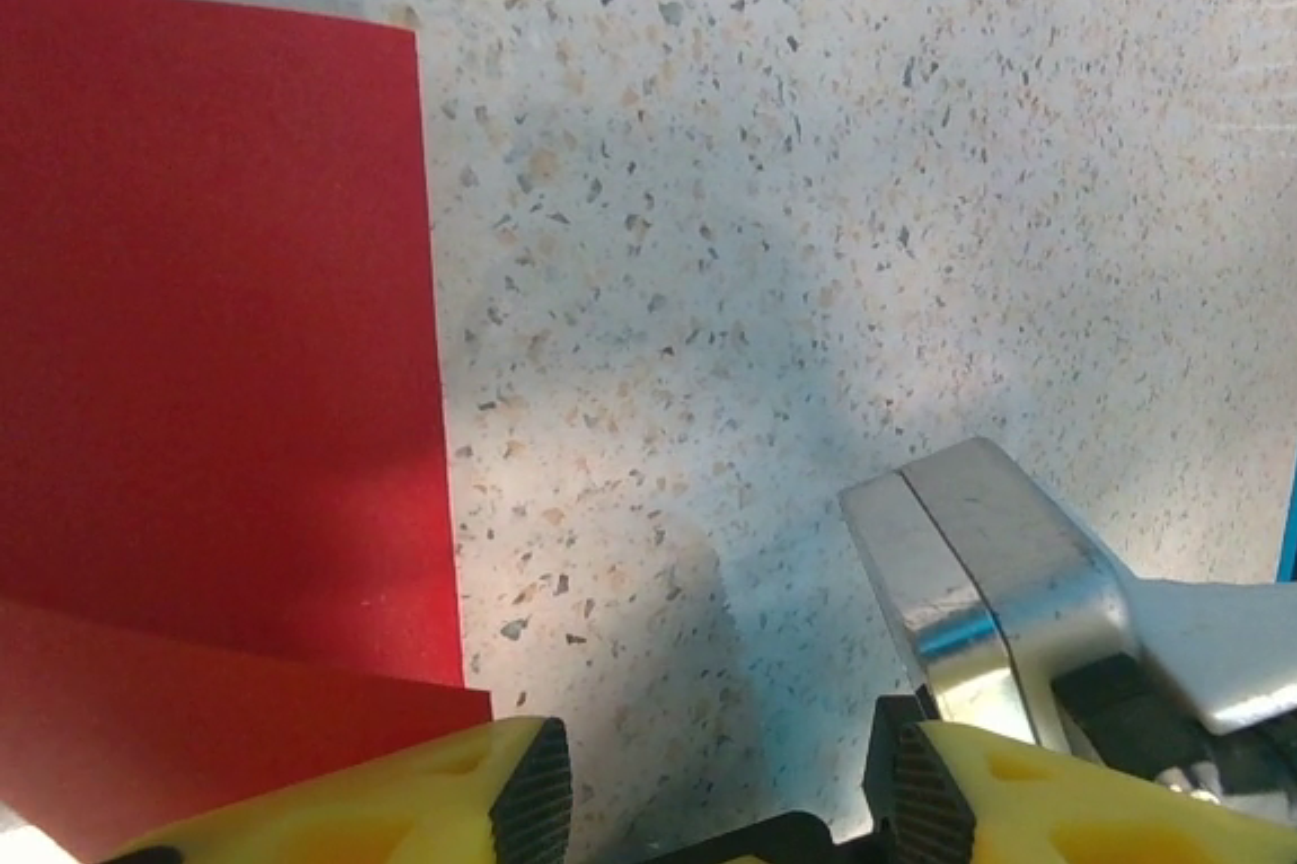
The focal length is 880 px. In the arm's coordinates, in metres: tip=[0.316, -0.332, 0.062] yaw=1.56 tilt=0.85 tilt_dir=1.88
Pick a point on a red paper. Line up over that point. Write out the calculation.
Red paper: pixel (215, 328)
Where the gripper would land: (482, 621)
Gap right in the picture ~ -0.030 m
Gap up in the picture ~ 0.045 m
Picture right, in the arm's axes = (cos(yaw), sin(yaw)) = (cos(1.56), sin(1.56)) = (0.011, 1.000)
Picture up, in the arm's axes = (-sin(yaw), cos(yaw)) = (-1.000, 0.011)
Move = gap right * picture right + gap up * picture up = -0.030 * (0.011, 1.000) + 0.045 * (-1.000, 0.011) = (-0.045, -0.030) m
New position = tip + move = (0.316, -0.332) + (-0.045, -0.030) = (0.271, -0.362) m
Length of the move = sqrt((-0.045)**2 + (-0.030)**2) = 0.054 m
Already lined up (within 0.02 m)? 0.054 >= 0.02, so no
